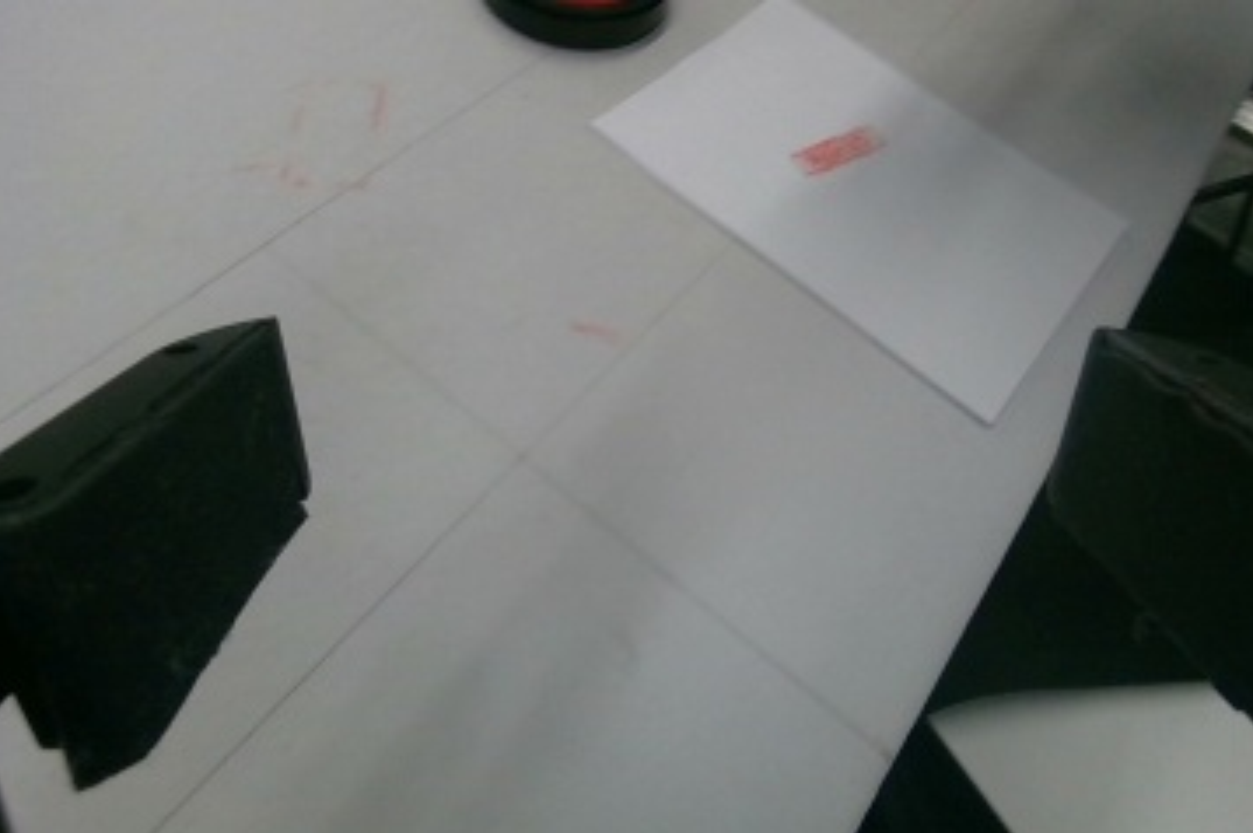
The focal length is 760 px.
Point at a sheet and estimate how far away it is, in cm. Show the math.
Position in the image: (915, 264)
Edge pixels: (694, 52), (1056, 323)
Apparent size = √((1056 − 694)² + (323 − 52)²) = 452 px
True size ≈ 14.8 cm
Distance from the camera = focal length × true size ÷ apparent size = 760 × 14.8 ÷ 452 = 24.9 cm
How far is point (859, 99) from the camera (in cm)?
26.4
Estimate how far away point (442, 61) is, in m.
0.243
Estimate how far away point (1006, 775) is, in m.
0.201
